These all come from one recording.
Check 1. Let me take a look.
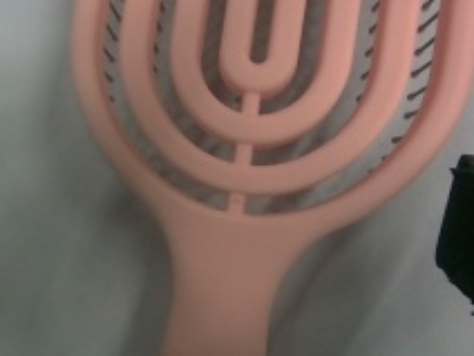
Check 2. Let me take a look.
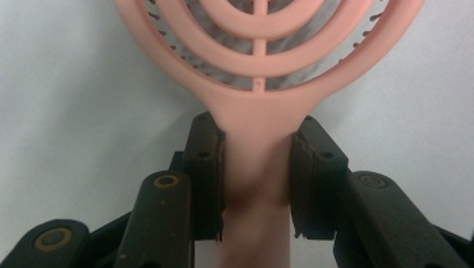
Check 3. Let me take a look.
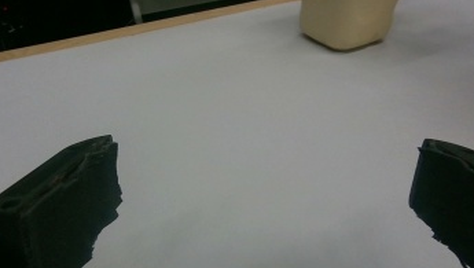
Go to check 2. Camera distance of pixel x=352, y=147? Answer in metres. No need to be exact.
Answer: 0.11m
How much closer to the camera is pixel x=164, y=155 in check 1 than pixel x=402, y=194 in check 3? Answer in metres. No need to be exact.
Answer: 0.08m
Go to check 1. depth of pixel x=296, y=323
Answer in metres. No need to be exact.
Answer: 0.12m
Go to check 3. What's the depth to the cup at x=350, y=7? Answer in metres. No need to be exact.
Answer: 0.29m
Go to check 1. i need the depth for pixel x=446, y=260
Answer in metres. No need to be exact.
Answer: 0.09m
